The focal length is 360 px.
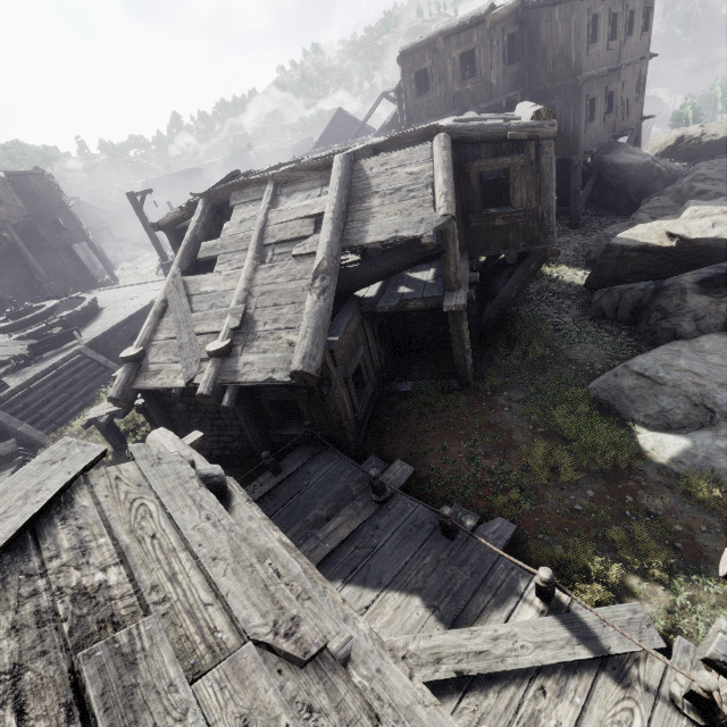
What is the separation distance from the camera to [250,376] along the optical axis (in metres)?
7.06

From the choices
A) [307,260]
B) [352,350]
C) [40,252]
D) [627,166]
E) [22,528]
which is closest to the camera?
[22,528]

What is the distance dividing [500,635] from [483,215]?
8.67m

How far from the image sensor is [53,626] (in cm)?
206

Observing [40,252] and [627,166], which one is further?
[40,252]

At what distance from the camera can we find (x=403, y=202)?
7945 mm

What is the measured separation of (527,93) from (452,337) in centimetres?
1368

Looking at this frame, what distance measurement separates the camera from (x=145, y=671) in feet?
6.23

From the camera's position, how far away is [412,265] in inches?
316

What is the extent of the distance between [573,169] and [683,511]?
1561 centimetres

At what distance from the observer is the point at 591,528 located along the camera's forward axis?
5977 mm

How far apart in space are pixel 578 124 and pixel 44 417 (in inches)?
931

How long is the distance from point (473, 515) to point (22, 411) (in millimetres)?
15113

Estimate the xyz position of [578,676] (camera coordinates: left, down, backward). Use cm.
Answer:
(-254, 369, -429)

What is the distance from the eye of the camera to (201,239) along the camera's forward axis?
10344mm

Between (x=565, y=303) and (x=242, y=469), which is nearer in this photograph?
(x=242, y=469)

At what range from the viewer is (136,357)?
27.5 ft

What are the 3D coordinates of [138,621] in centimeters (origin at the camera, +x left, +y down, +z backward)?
(137, 157, -221)

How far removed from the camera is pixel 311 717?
2.03 m

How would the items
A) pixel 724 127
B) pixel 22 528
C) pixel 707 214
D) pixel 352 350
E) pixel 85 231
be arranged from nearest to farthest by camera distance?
pixel 22 528 < pixel 352 350 < pixel 707 214 < pixel 724 127 < pixel 85 231

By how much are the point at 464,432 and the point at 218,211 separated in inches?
379

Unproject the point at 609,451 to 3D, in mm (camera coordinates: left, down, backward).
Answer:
(-4559, 1632, -6738)

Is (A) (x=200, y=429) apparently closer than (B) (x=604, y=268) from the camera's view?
Yes
